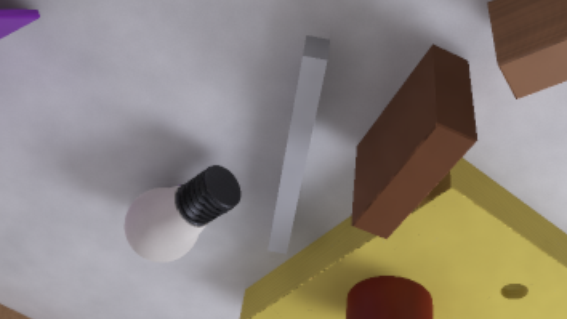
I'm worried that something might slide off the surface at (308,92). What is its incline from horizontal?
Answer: Approximately 0°
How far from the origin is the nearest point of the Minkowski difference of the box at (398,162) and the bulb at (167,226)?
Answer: Approximately 6.5 centimeters
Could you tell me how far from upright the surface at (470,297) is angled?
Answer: Approximately 90°
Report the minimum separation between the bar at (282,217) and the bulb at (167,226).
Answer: Approximately 2.0 centimeters
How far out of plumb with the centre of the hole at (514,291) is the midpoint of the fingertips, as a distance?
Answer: Approximately 23.0 centimeters
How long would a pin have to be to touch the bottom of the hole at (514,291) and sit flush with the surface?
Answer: Approximately 0.6 centimeters
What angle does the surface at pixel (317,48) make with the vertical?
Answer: Approximately 0°
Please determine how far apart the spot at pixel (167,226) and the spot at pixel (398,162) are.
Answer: Approximately 14.0 centimeters
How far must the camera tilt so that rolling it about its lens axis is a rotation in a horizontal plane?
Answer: Approximately 45°
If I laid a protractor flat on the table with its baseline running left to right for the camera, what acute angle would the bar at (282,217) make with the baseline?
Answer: Approximately 83°
